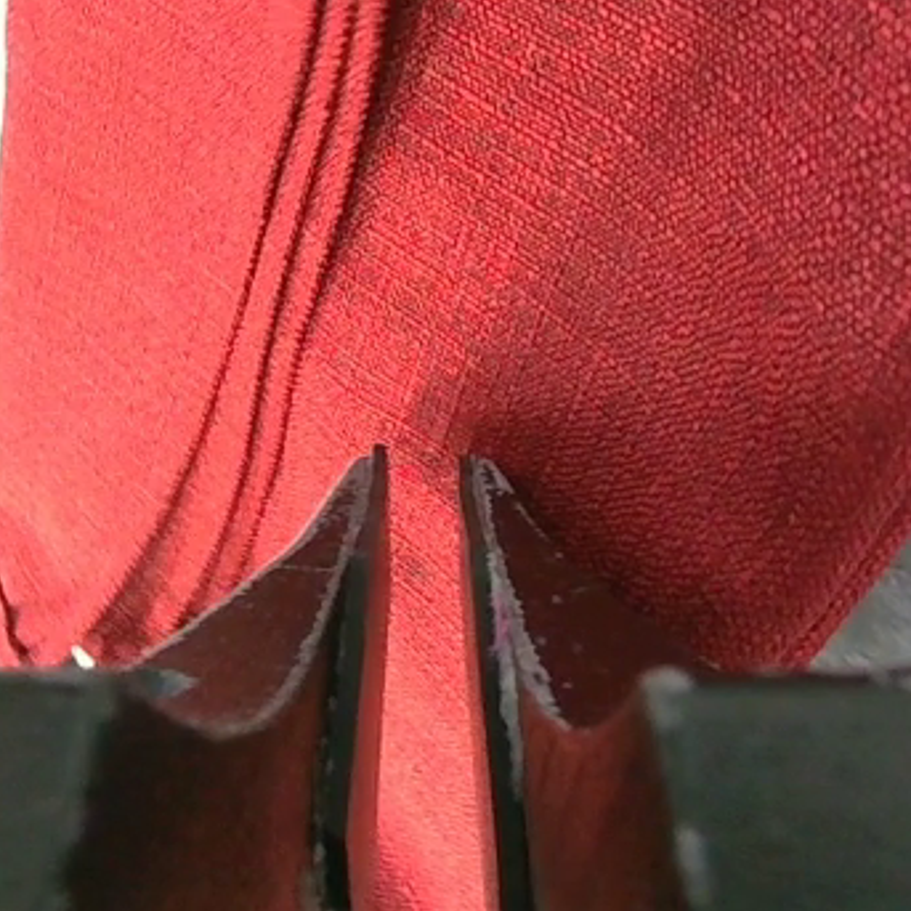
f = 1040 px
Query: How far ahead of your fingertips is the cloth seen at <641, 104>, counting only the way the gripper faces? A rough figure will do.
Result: 2 cm
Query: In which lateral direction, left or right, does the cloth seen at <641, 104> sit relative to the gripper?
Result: right
